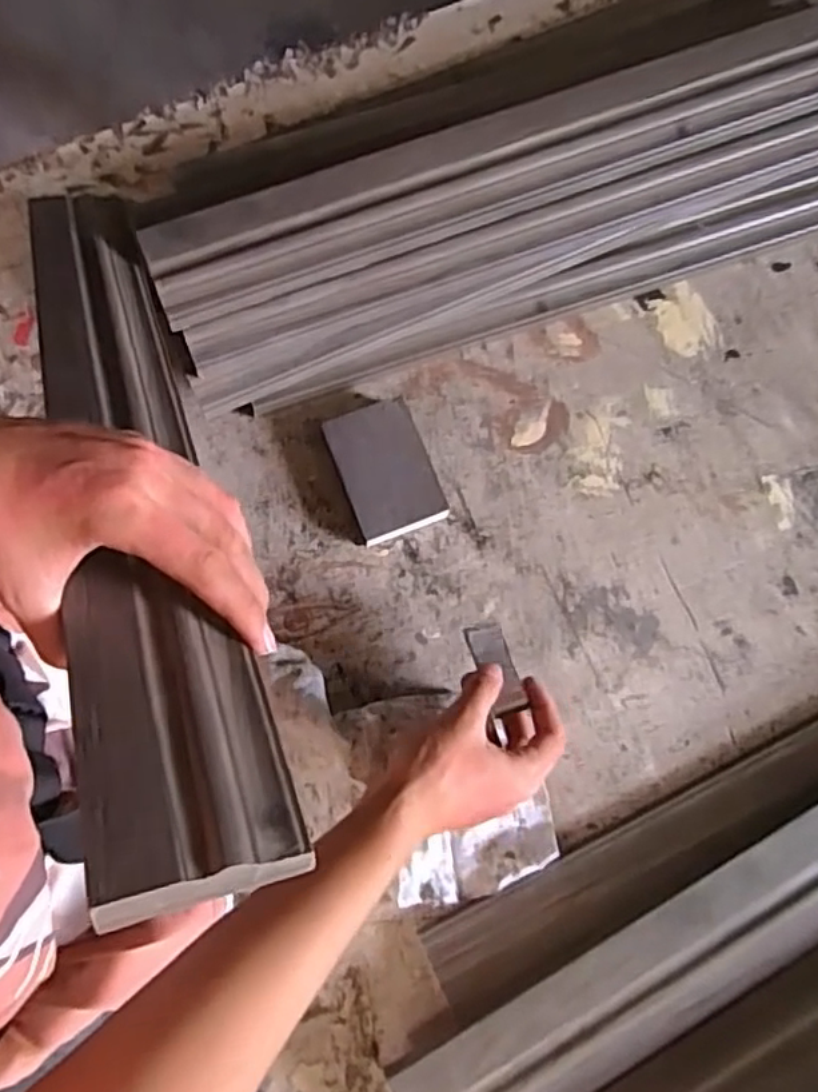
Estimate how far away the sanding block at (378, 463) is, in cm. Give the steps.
Edge pixels: (362, 406), (409, 533)
Physical size ≈ 10.4 cm
Size in pixels = sqrt((409 - 362)^2 + (533 - 406)^2) = 135 px
Focal length ≈ 800 px
Distance from the camera = focal length * physical size / size in pixels = 800 * 10.4 / 135 = 61.6 cm
